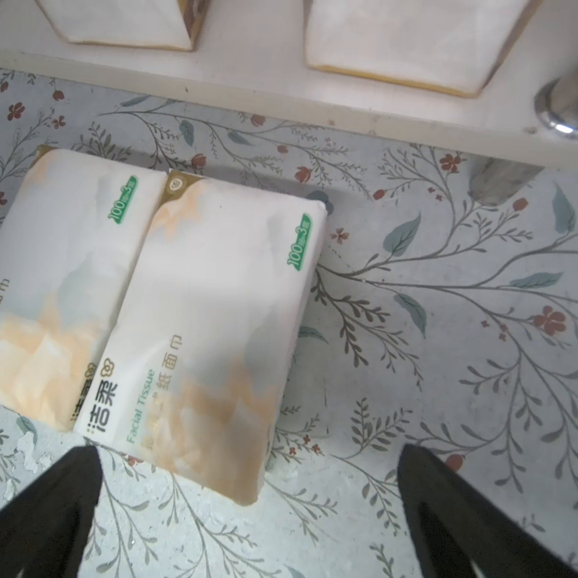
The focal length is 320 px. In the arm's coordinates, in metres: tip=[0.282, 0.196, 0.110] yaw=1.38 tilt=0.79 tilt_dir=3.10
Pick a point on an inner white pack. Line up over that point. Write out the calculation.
Inner white pack: at (183, 398)
Going straight down, the gripper lands at: (265, 446)
Gap right in the image ≈ -0.035 m
Gap up in the image ≈ 0.018 m
Image right, in the arm's axes = (cos(yaw), sin(yaw)) = (cos(1.38), sin(1.38)) = (0.190, 0.982)
Image up, in the arm's axes = (-sin(yaw), cos(yaw)) = (-0.982, 0.190)
Move = gap right · image right + gap up · image up = -0.035 · (0.190, 0.982) + 0.018 · (-0.982, 0.190) = (-0.024, -0.031) m
Target = tip + move = (0.282, 0.196) + (-0.024, -0.031) = (0.258, 0.165) m
Length of the move = √((-0.024)² + (-0.031)²) = 0.039 m
Lined up already (within 0.02 m)? 0.039 ≥ 0.02, so no
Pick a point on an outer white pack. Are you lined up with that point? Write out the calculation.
Outer white pack: at (128, 22)
Going straight down, the gripper lands at: (265, 446)
Gap right in the image ≈ -0.069 m
Gap up in the image ≈ 0.198 m
Image right, in the arm's axes = (cos(yaw), sin(yaw)) = (cos(1.38), sin(1.38)) = (0.190, 0.982)
Image up, in the arm's axes = (-sin(yaw), cos(yaw)) = (-0.982, 0.190)
Move = gap right · image right + gap up · image up = -0.069 · (0.190, 0.982) + 0.198 · (-0.982, 0.190) = (-0.208, -0.030) m
Target = tip + move = (0.282, 0.196) + (-0.208, -0.030) = (0.074, 0.166) m
Length of the move = √((-0.208)² + (-0.030)²) = 0.210 m
Lined up (within 0.02 m)? 0.210 ≥ 0.02, so no
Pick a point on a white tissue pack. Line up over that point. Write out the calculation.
White tissue pack: at (32, 326)
Going straight down, the gripper lands at: (265, 446)
Gap right in the image ≈ -0.115 m
Gap up in the image ≈ 0.049 m
Image right, in the arm's axes = (cos(yaw), sin(yaw)) = (cos(1.38), sin(1.38)) = (0.190, 0.982)
Image up, in the arm's axes = (-sin(yaw), cos(yaw)) = (-0.982, 0.190)
Move = gap right · image right + gap up · image up = -0.115 · (0.190, 0.982) + 0.049 · (-0.982, 0.190) = (-0.070, -0.104) m
Target = tip + move = (0.282, 0.196) + (-0.070, -0.104) = (0.212, 0.092) m
Length of the move = √((-0.070)² + (-0.104)²) = 0.125 m
Lined up already (within 0.02 m)? 0.125 ≥ 0.02, so no
